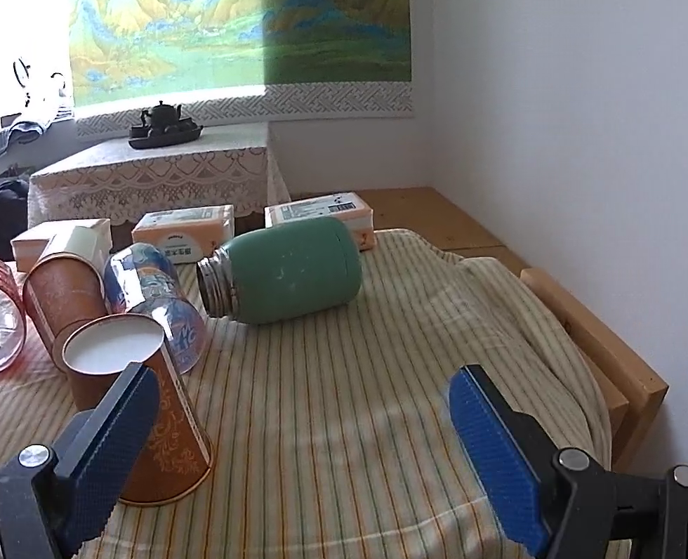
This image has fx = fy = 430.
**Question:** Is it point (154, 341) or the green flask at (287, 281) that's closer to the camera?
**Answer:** point (154, 341)

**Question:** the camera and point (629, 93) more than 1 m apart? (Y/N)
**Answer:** N

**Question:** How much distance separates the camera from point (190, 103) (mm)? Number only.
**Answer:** 1582

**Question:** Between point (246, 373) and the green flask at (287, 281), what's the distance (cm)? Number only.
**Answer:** 7.5

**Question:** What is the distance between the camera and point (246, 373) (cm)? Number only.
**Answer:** 29.6

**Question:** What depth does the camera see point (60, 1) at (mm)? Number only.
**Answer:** 1256

